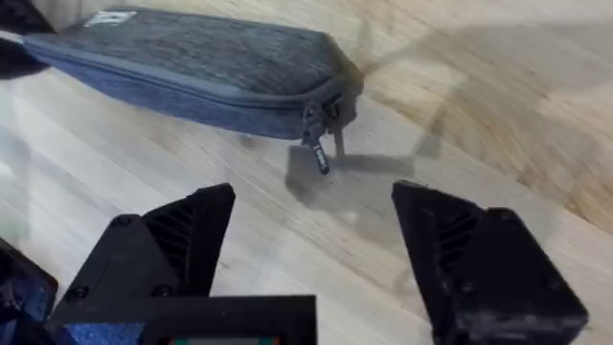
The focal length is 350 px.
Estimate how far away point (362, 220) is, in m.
0.292
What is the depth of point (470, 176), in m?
0.257
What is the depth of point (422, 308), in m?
0.295
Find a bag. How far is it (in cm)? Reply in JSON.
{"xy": [247, 77], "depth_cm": 19.9}
